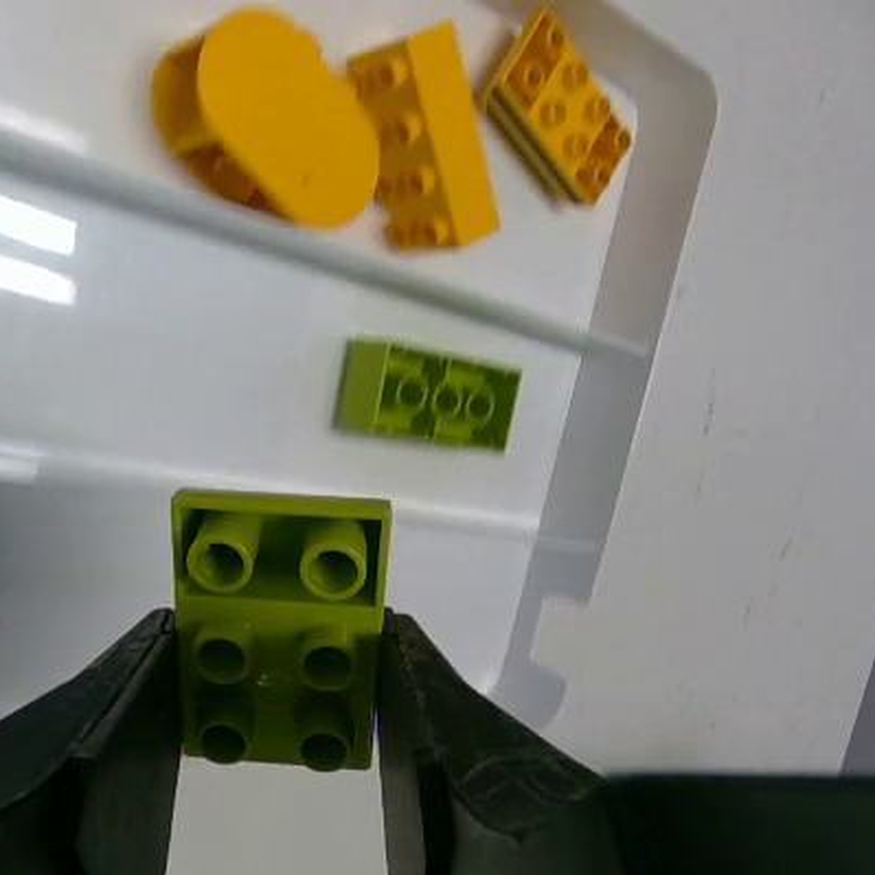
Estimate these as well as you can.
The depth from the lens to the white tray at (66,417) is 25.1 cm.
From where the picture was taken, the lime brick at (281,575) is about 13.5 cm away.
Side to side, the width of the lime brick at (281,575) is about 3.1 cm.
